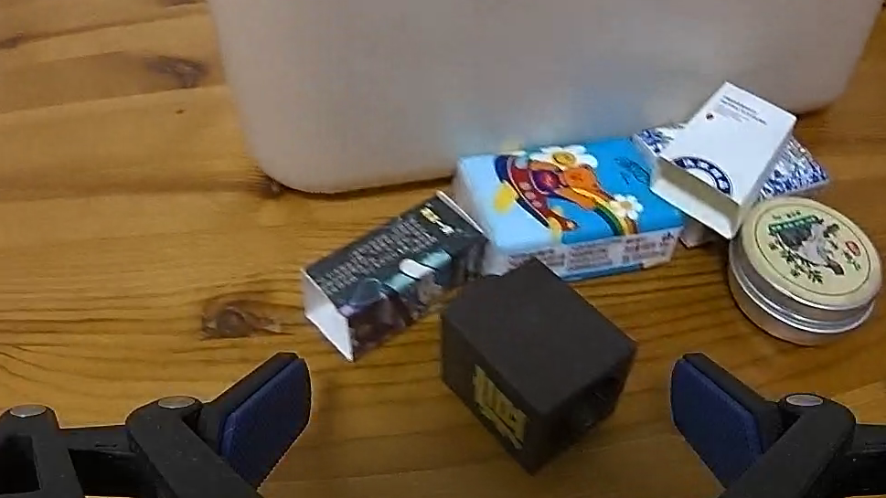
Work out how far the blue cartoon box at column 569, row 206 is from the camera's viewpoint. approximately 0.210 meters
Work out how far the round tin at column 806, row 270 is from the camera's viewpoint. approximately 0.196 meters
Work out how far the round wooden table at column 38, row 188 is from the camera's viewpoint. approximately 0.239 meters
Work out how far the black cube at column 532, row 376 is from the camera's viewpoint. approximately 0.154 meters
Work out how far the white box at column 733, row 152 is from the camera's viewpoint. approximately 0.212 meters
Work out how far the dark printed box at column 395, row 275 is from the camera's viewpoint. approximately 0.186 meters
